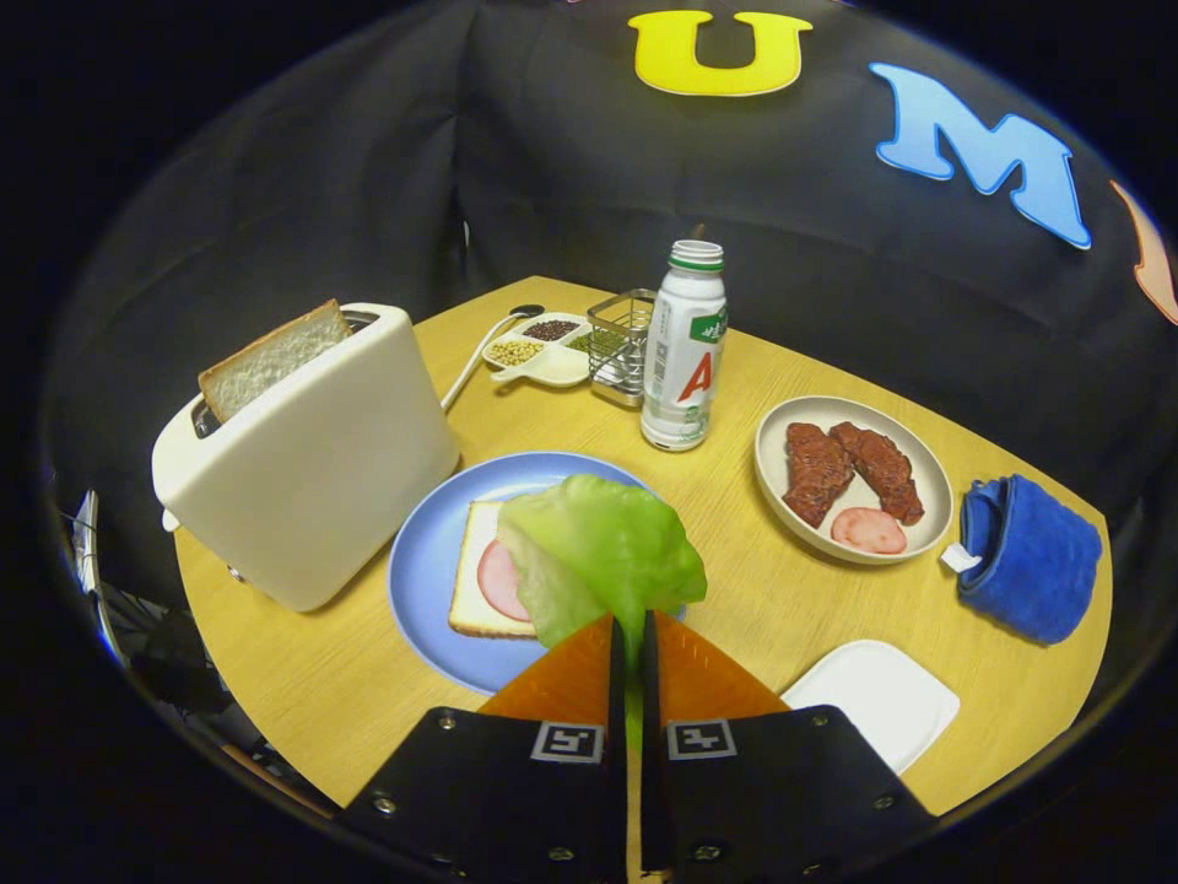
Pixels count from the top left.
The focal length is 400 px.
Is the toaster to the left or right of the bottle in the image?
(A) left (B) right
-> (A) left
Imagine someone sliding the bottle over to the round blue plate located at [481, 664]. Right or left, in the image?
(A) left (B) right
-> (A) left
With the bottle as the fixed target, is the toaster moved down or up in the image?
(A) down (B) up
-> (B) up
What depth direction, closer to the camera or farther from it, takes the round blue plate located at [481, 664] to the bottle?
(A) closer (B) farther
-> (B) farther
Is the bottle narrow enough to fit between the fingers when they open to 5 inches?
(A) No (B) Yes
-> (B) Yes
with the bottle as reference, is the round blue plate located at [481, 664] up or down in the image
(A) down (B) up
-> (A) down
